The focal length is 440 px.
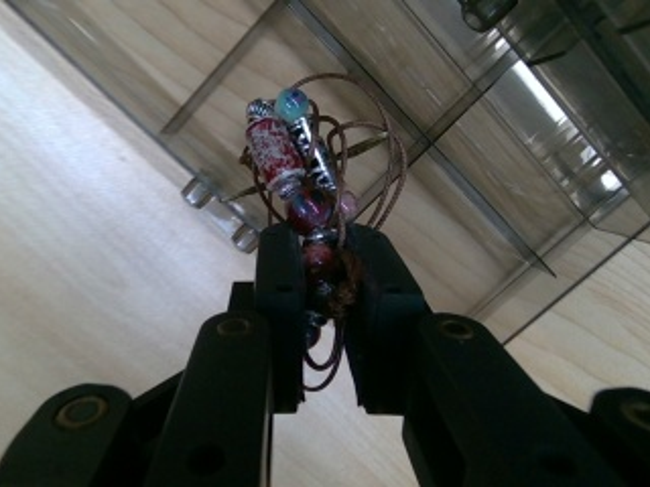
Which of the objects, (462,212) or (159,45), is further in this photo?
(462,212)

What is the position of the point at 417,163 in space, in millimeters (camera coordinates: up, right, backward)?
(32, 36, -181)

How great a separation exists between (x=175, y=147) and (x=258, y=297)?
0.375 feet

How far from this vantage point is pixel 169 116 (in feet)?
0.55

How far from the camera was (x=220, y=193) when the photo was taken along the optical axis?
15.7 centimetres

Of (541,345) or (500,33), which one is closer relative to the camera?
(500,33)

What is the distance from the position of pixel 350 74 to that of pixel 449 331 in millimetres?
124

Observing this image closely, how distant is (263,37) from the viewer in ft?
0.54

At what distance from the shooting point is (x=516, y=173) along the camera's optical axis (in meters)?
0.19

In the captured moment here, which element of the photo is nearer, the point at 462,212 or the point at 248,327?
the point at 248,327

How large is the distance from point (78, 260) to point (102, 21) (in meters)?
0.10

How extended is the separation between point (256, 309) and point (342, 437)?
0.16m

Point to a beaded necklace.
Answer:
(291, 153)

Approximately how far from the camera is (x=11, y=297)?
0.18m

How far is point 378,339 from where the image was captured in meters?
0.08

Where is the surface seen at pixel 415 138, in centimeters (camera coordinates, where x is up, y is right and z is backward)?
(4.1, 3.5, -17.9)

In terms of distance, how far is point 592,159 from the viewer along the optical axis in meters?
0.19

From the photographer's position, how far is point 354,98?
172mm
